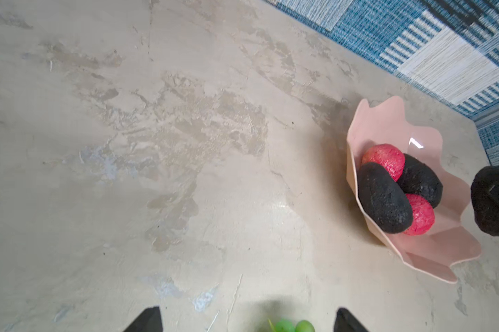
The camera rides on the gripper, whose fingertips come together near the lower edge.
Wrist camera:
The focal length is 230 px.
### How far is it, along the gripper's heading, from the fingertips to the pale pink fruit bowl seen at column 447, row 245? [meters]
Around 0.210 meters

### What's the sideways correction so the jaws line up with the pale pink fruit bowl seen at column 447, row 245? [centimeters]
Right: 30.4 centimeters

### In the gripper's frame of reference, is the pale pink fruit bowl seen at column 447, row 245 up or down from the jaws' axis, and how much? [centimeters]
Down: 13.9 centimeters

